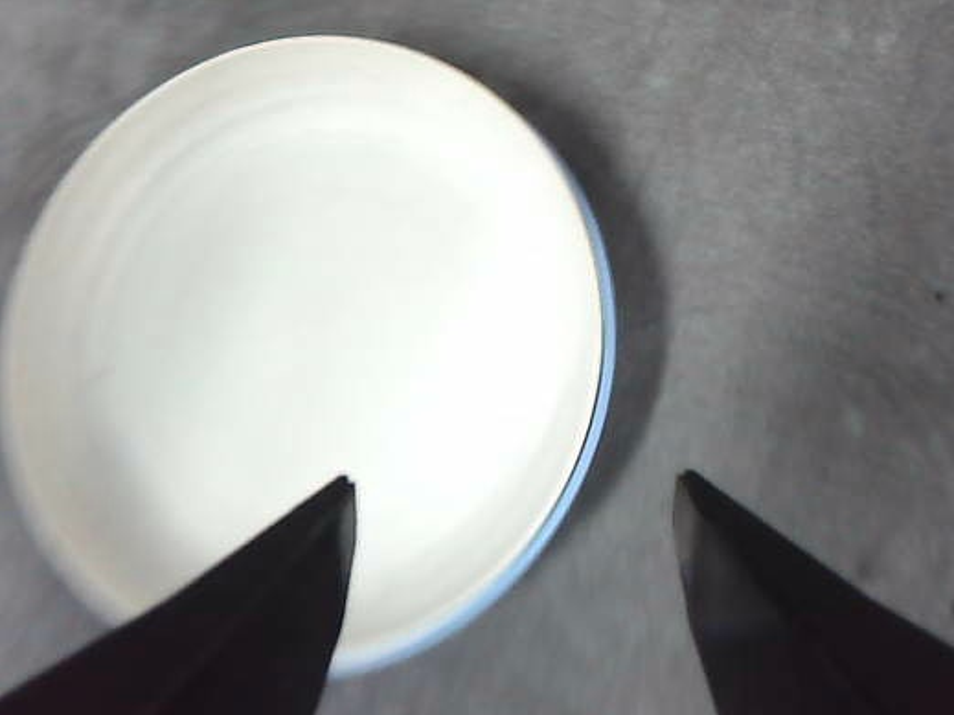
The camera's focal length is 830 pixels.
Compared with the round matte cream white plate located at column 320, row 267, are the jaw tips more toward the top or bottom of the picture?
Bottom.
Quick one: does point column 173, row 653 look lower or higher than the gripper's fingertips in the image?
Lower.
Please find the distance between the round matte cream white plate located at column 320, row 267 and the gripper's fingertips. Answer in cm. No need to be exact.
Around 19 centimetres.
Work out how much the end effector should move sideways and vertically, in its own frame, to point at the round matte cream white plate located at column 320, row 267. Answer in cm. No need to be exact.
Left: 7 centimetres / down: 2 centimetres.
